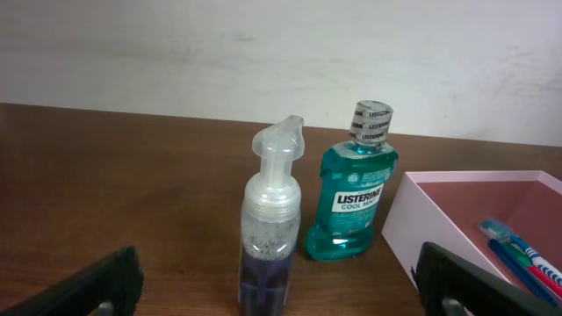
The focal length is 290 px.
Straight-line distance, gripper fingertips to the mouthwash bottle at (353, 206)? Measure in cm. 19.0 centimetres
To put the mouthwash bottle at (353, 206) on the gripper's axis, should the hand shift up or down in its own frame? down
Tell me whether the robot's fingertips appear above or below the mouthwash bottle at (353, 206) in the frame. below
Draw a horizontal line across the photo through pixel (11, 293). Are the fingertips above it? yes
